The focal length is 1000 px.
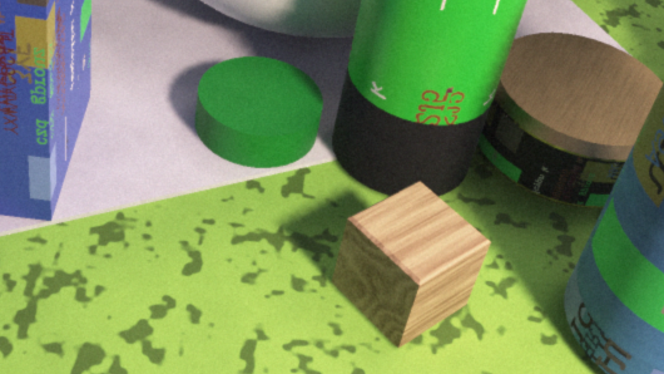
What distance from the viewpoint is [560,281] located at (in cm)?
39.1

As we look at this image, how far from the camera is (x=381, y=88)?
0.376 meters

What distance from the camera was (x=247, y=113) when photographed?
0.401 meters

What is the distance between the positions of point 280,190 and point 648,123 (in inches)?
5.86

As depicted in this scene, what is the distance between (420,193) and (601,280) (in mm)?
69

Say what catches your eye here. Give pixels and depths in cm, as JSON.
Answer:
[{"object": "block", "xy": [409, 262], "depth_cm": 33.4}, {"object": "can", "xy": [566, 117], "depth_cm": 40.6}, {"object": "cap", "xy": [258, 112], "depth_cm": 40.3}]

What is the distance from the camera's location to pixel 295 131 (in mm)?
398

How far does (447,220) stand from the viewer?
35.2 cm

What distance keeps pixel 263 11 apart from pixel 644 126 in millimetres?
173

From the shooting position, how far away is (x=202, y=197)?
39.1cm

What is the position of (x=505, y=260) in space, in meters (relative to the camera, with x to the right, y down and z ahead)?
(0.068, 0.029, 0.394)

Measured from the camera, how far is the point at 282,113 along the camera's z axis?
1.329ft

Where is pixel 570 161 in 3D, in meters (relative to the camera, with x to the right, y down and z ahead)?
(0.095, -0.010, 0.400)

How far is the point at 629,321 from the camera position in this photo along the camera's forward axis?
0.336 metres
